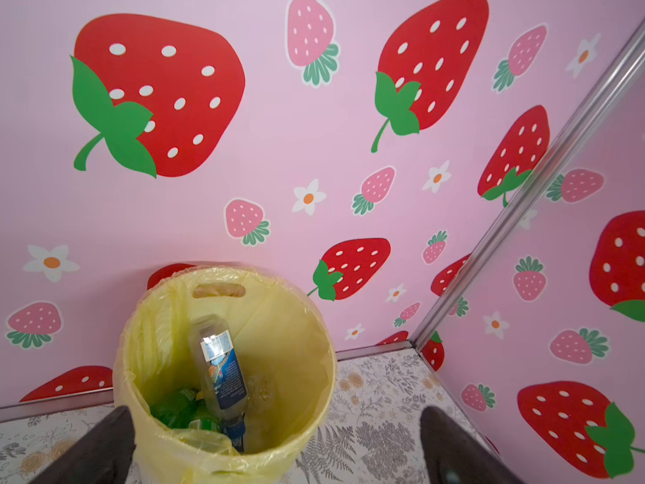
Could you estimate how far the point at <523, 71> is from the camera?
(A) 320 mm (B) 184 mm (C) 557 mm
(C)
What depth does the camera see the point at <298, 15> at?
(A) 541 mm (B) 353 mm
(B)
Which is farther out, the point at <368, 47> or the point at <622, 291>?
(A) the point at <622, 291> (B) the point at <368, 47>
(A)
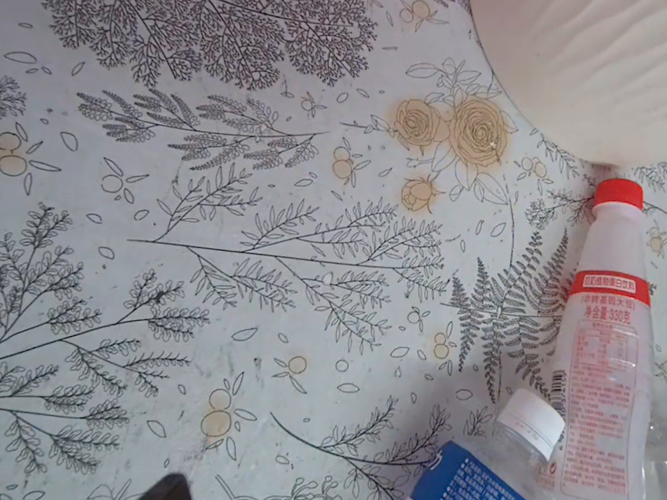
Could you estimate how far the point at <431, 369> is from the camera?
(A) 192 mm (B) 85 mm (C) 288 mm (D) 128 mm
(C)
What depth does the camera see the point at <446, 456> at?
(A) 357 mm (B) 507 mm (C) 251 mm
(C)
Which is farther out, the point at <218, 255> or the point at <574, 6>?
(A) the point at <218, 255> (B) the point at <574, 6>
(A)
